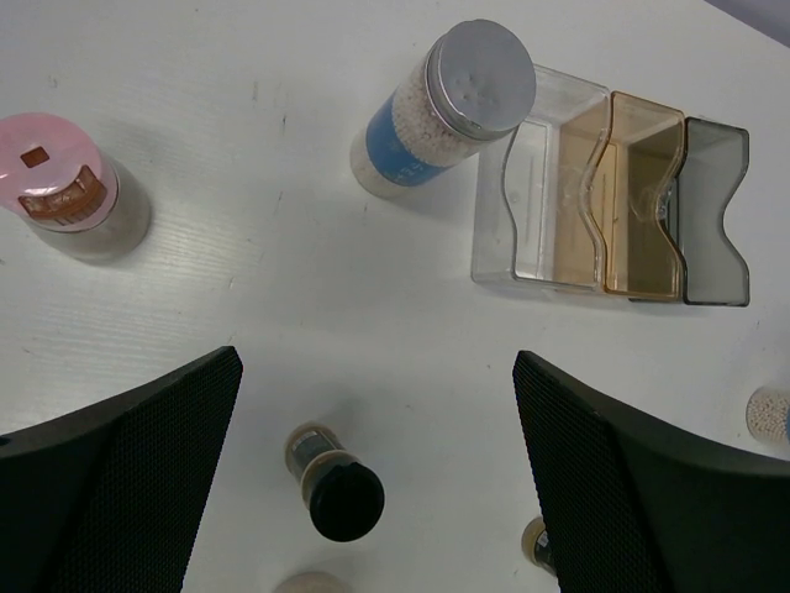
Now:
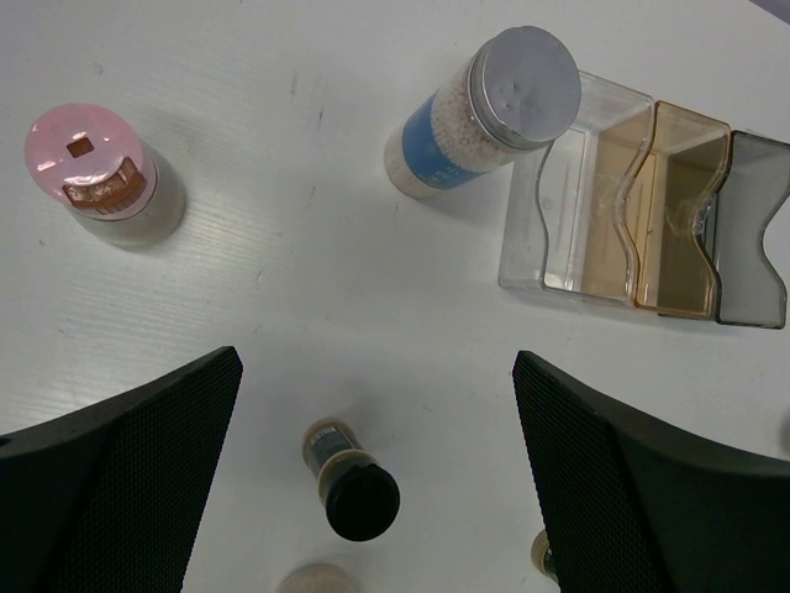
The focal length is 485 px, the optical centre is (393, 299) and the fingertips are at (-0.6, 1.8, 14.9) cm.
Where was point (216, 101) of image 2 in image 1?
[177, 111]
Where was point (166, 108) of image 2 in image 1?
[125, 118]
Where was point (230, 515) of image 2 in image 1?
[215, 528]
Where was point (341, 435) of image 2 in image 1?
[322, 438]
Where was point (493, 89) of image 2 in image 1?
[449, 82]
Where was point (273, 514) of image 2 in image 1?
[259, 524]
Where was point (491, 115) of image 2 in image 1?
[450, 107]
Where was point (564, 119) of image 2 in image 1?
[521, 108]
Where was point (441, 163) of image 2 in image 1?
[405, 160]
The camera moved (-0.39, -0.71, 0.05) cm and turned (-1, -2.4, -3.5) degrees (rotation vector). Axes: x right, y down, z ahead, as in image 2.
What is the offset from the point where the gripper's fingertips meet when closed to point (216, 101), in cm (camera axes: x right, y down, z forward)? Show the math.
Match in image 1: (177, 111)
Lens distortion: small
Without the rotation = (177, 111) rotated by (1, 2.4, 3.5) degrees = (211, 92)
Shift in y = 92 - 101 = -9 px, too small to triangulate
Depth by eye: about 32.2 cm
Right of the camera: about -11.8 cm
Down from the camera: about -13.3 cm
Offset = (right, down, depth) - fingertips = (-11.8, -13.3, 32.2) - (-0.6, 1.8, 14.9) = (-11.2, -15.1, 17.3) cm
Is that point where the fingertips would close? no
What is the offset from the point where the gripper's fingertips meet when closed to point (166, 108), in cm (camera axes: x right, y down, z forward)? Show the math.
Match in image 1: (125, 118)
Lens distortion: small
Without the rotation = (125, 118) rotated by (1, 2.4, 3.5) degrees = (161, 97)
Shift in y = 97 - 108 = -11 px
Pixels from centre = 97 - 299 = -202 px
Depth = (focal length * move down - pixels from centre * move ahead) / shift = (485 * (-0.71) - (-202) * 0.05) / (-11) = (-344.35 - (-10.1)) / (-11) = -334.25 / (-11) = 30.4 cm
Right of the camera: about -14.4 cm
Down from the camera: about -12.1 cm
Offset = (right, down, depth) - fingertips = (-14.4, -12.1, 30.4) - (-0.6, 1.8, 14.9) = (-13.8, -13.9, 15.5) cm
Is that point where the fingertips would close? no
